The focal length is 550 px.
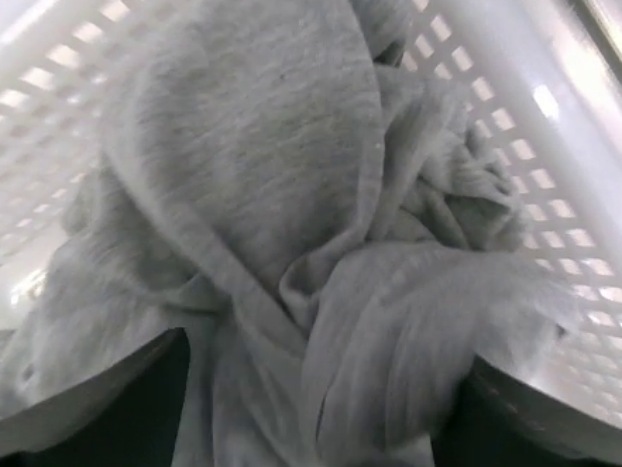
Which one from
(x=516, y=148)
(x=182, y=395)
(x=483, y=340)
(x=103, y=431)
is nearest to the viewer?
(x=103, y=431)

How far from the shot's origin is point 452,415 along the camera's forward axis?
0.113 meters

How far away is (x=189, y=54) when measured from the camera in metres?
0.150

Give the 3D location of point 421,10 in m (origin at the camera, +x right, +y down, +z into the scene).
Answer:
(0.031, -0.062, 0.160)

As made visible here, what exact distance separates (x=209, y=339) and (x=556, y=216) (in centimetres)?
11.2

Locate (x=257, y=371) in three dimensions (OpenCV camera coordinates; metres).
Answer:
(-0.014, 0.037, 0.146)

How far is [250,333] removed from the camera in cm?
13.7

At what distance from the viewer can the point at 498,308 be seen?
0.111 metres

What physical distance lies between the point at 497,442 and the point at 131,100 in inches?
4.88

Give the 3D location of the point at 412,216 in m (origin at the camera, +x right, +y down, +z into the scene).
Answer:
(0.028, -0.004, 0.155)

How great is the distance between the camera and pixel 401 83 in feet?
0.466

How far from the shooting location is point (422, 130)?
0.464ft

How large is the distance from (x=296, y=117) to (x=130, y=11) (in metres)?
0.068

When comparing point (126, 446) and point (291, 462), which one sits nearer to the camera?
point (126, 446)

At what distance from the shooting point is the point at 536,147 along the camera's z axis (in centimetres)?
16.0

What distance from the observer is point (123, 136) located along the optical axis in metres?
0.151

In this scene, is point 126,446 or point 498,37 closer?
point 126,446

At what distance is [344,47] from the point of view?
14.3 cm

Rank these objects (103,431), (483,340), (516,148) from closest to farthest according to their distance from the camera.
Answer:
1. (103,431)
2. (483,340)
3. (516,148)

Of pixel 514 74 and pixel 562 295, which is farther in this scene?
pixel 514 74

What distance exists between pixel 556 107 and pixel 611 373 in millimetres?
113

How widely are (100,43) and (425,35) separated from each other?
3.87 inches

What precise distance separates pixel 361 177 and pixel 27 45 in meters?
0.104
